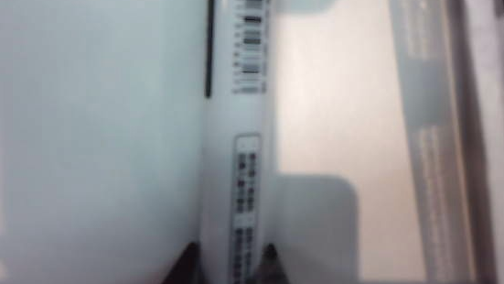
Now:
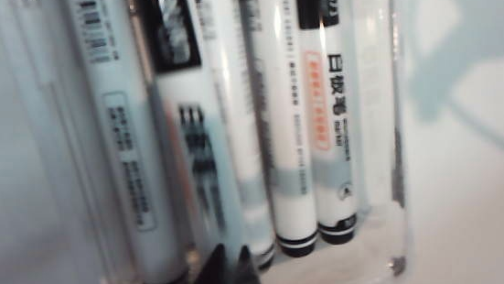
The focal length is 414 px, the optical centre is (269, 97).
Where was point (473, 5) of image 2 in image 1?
out of view
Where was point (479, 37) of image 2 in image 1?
out of view
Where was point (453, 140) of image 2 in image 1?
out of view
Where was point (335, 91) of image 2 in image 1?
out of view
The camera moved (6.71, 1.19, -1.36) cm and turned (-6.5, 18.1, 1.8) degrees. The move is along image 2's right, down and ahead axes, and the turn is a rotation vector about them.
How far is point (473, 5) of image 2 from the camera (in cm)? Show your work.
In image 1: out of view, so can't triangulate
Estimated depth ≈ 16.3 cm
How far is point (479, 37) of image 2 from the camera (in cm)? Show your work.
In image 1: out of view, so can't triangulate
Estimated depth ≈ 16.8 cm
